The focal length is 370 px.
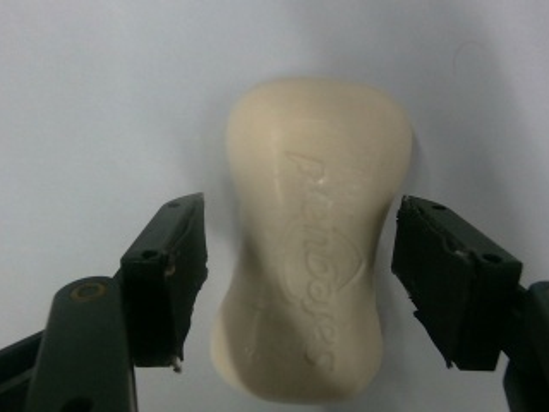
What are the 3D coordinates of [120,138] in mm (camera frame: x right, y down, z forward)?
(-52, -23, 125)

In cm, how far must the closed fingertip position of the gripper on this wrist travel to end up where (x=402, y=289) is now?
5.3

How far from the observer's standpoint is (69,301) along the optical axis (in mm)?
60

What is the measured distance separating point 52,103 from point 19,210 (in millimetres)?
39

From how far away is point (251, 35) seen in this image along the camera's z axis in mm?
121

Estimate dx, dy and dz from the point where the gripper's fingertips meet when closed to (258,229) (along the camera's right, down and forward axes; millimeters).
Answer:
(-10, 0, -9)

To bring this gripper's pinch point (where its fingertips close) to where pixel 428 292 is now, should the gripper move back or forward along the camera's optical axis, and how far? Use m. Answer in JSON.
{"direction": "back", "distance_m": 0.028}

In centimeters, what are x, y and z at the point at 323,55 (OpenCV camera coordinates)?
(1.6, -4.9, 12.3)

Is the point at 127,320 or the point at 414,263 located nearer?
the point at 127,320

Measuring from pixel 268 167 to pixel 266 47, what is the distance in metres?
0.05

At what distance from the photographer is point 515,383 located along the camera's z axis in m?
0.07

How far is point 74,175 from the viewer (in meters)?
0.13

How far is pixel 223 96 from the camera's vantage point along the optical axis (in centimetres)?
12.4

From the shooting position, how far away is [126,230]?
13.0 centimetres

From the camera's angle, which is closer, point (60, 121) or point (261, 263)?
point (261, 263)

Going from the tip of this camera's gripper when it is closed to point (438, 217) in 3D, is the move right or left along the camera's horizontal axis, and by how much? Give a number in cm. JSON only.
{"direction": "right", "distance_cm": 3.2}

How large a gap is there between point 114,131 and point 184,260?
69mm

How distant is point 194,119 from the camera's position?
124mm

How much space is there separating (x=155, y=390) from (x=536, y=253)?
0.15 meters

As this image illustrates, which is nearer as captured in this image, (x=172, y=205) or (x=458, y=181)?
(x=172, y=205)

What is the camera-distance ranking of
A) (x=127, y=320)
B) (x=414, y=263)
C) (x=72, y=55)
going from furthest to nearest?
(x=72, y=55) > (x=414, y=263) > (x=127, y=320)

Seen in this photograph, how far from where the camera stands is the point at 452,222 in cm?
8.5

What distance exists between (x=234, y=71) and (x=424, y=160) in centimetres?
7.1

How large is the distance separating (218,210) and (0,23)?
0.305ft

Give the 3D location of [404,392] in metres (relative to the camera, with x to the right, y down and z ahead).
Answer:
(0.049, 0.071, 0.143)

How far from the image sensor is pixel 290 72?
123 mm

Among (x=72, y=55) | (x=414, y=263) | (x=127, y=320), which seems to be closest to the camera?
(x=127, y=320)
